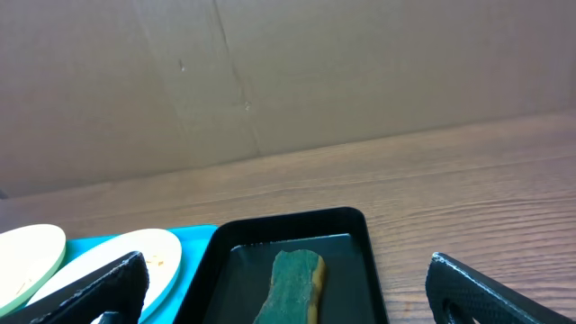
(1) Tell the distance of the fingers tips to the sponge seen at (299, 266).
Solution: 21.7 centimeters
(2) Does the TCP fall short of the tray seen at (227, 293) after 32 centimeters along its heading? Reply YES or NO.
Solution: NO
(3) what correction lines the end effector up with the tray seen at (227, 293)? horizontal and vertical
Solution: 6.6 centimeters to the left, 19.7 centimeters down
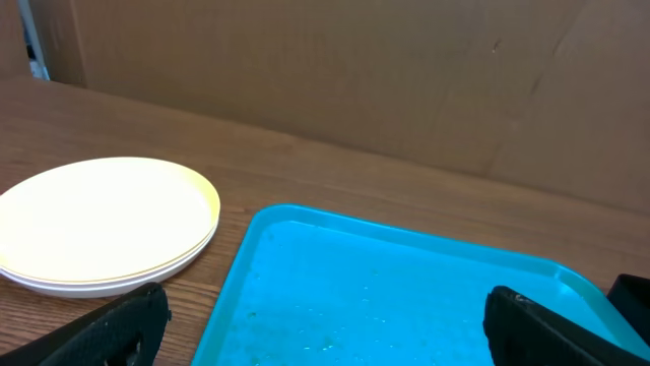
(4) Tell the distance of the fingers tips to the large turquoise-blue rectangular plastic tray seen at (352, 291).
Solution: 23.5 centimeters
